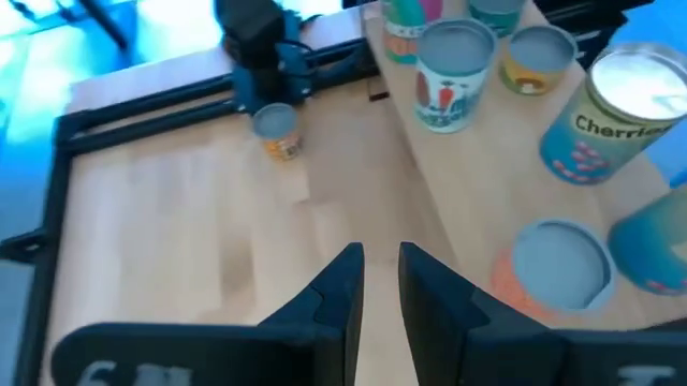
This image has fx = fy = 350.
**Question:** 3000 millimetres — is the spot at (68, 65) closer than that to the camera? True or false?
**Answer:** True.

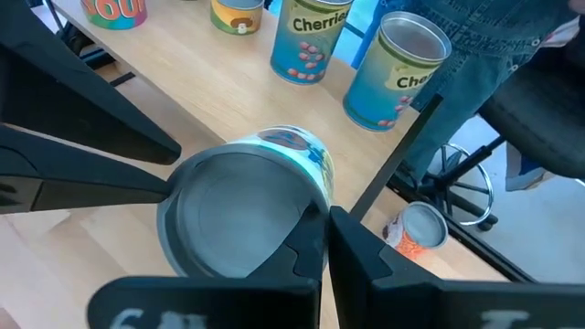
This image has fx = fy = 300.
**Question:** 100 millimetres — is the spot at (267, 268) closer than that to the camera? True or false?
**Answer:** True.

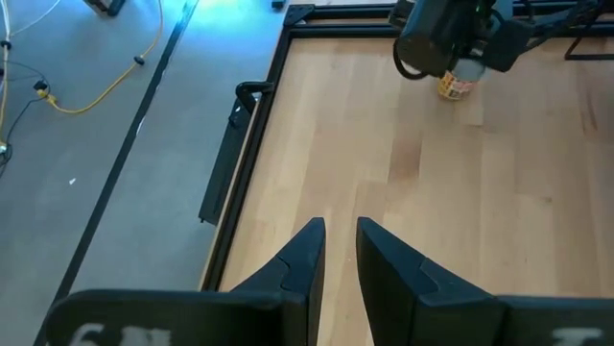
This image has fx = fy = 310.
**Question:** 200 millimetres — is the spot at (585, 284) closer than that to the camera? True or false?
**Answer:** False.

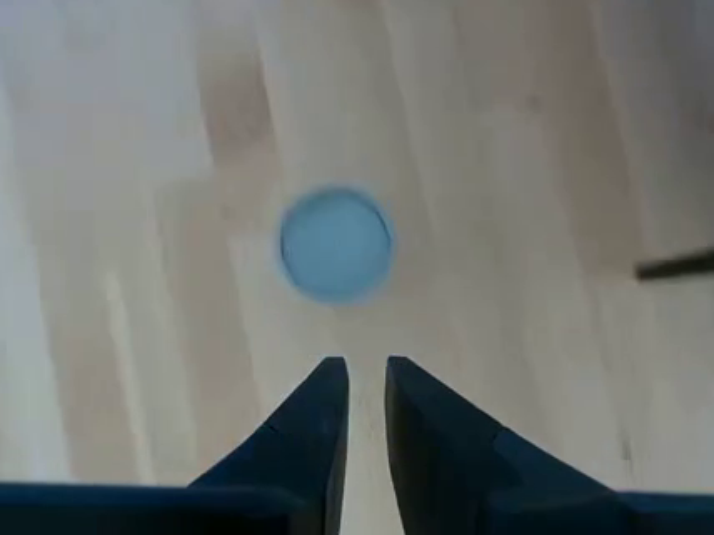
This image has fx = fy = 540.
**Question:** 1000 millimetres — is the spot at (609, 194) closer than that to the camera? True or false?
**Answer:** True.

